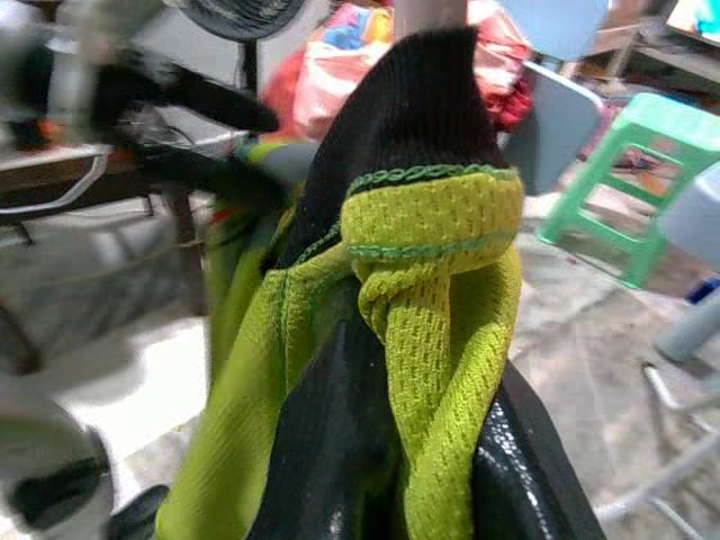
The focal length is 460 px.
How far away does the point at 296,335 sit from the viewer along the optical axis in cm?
10.3

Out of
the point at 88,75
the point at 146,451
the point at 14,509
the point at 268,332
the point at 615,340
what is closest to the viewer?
the point at 268,332

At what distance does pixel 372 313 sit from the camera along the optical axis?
0.210 feet

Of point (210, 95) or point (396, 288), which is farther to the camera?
point (210, 95)

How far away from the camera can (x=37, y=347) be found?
0.959 meters

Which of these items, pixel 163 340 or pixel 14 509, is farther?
pixel 163 340

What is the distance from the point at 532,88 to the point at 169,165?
67.5 cm

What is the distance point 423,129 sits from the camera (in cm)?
6.4

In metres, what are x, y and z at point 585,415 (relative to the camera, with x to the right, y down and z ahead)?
(0.494, 0.332, 1.012)

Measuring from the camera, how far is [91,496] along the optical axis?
467mm

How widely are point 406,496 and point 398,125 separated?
1.97 inches

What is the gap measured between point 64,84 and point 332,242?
0.210m

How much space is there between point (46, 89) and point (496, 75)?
0.601 metres

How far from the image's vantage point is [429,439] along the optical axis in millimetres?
57

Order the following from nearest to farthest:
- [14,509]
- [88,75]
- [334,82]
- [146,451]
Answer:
[88,75], [14,509], [334,82], [146,451]

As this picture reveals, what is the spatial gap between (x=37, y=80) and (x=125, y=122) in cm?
4.3

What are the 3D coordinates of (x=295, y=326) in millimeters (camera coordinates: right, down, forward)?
(-16, 13, 103)

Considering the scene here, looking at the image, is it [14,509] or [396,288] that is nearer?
[396,288]

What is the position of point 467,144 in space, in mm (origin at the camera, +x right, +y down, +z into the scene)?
(15, -17, 64)

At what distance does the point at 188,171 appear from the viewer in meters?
0.242

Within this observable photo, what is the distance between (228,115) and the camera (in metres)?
0.295

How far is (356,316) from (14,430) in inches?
17.27

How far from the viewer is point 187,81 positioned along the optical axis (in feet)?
0.878
